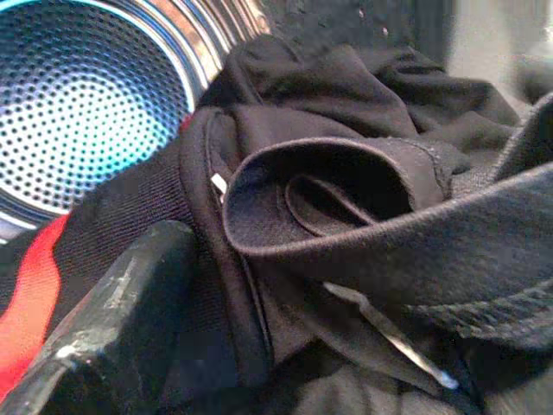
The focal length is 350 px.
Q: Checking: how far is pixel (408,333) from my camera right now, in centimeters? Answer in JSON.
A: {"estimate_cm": 8.4}
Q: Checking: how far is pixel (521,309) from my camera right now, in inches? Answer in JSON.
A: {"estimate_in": 2.3}
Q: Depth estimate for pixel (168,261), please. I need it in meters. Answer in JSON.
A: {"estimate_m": 0.077}
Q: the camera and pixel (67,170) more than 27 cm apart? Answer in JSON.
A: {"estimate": true}
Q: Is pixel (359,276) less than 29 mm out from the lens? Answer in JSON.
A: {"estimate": false}
